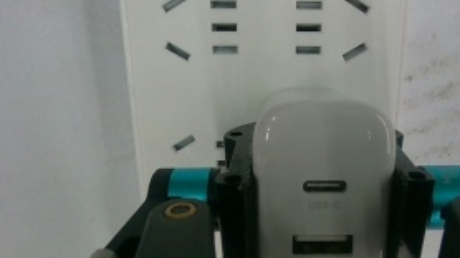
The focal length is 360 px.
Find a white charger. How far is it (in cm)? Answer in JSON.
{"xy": [323, 144], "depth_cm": 8.0}
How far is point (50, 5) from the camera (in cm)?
13.1
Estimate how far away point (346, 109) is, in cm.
8.0
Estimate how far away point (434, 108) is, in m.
0.14
